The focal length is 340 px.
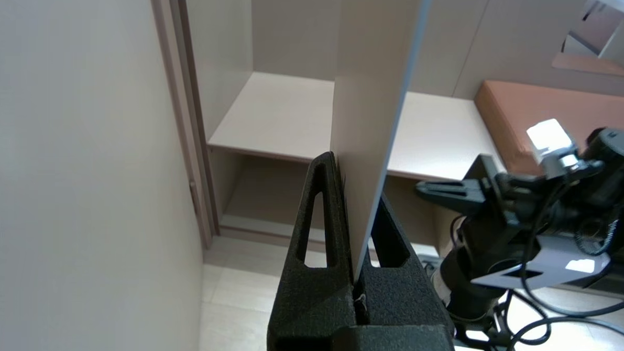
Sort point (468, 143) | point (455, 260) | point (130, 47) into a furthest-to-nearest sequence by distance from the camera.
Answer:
point (468, 143)
point (130, 47)
point (455, 260)

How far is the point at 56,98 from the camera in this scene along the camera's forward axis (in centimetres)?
43.6

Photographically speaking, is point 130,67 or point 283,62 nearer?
point 130,67

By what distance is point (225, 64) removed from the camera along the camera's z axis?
93.6 centimetres

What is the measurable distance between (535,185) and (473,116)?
0.90m

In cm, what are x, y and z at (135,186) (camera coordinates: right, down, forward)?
(-34.1, 2.2, 64.6)

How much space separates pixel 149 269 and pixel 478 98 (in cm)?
115.6

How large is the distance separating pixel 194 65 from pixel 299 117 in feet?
1.20

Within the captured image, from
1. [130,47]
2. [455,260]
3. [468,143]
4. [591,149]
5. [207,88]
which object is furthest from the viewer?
[468,143]

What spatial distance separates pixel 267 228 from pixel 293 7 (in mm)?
703

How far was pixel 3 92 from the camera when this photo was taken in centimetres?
36.5

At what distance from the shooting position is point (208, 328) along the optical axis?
0.94m

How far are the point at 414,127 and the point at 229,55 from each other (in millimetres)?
594

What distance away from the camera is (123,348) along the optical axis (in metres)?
0.67

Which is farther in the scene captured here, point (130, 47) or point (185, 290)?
point (185, 290)

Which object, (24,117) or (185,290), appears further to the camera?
(185,290)

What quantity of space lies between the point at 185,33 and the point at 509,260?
2.284 feet

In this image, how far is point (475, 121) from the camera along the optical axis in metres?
1.14

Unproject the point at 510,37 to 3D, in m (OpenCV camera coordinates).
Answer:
(0.630, -0.440, 1.099)

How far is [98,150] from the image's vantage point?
0.53m

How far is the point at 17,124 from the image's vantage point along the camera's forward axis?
0.38 metres

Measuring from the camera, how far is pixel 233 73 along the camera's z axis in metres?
1.01

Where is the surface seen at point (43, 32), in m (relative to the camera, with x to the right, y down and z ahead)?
(-0.327, -0.174, 0.407)
